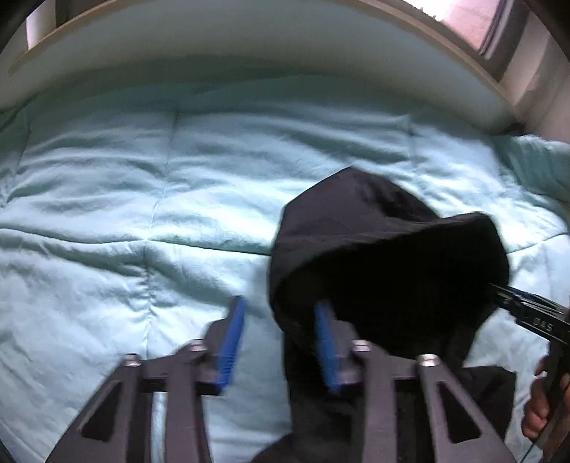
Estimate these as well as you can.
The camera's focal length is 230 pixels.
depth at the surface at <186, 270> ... 7.6 inches
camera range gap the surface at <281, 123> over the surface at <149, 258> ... 4.1 inches
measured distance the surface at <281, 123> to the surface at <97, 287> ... 11.8 inches
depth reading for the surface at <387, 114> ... 12.8 inches
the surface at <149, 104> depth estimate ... 10.4 inches
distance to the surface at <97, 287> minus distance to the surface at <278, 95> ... -5.4 inches
